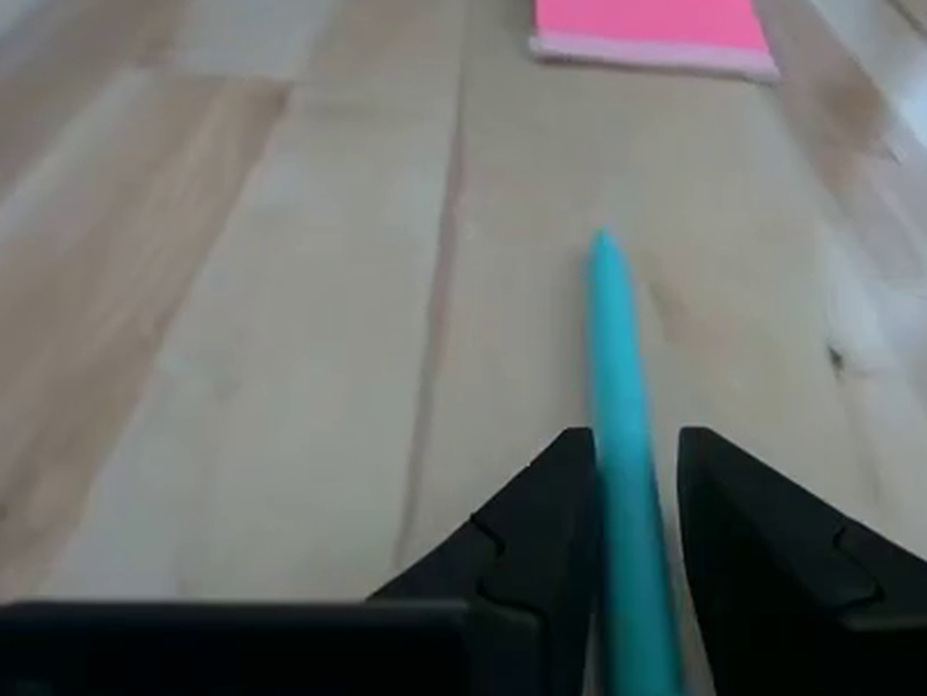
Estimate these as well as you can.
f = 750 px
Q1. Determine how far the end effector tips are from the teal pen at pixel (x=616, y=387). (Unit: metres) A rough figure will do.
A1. 0.02 meters

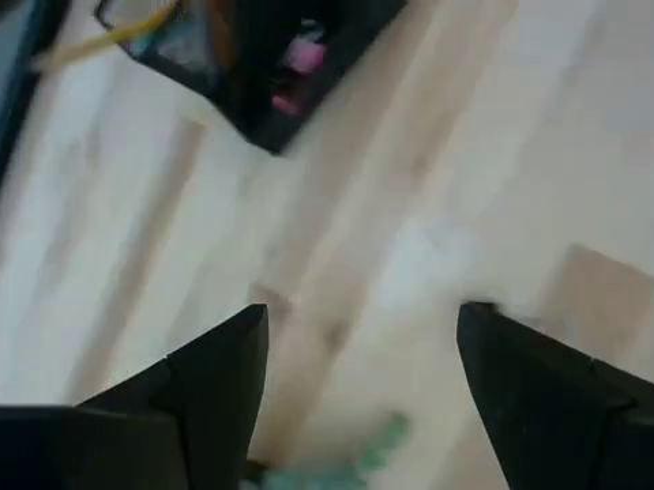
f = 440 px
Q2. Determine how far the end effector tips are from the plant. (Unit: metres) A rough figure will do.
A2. 0.21 meters

